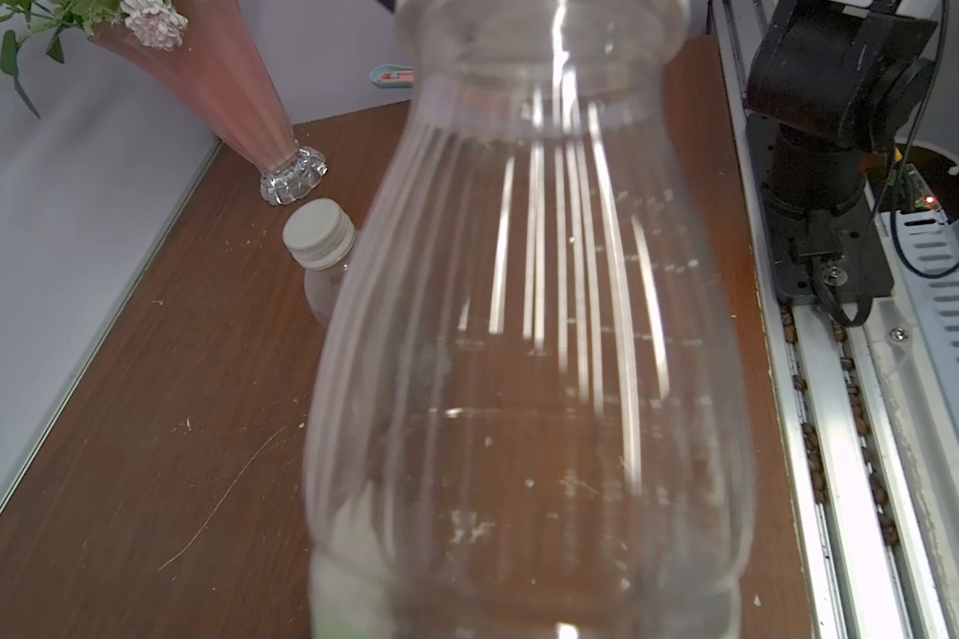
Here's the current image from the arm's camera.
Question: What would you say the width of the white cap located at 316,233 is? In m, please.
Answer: 0.039 meters.

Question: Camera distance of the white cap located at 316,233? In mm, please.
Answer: 290 millimeters.

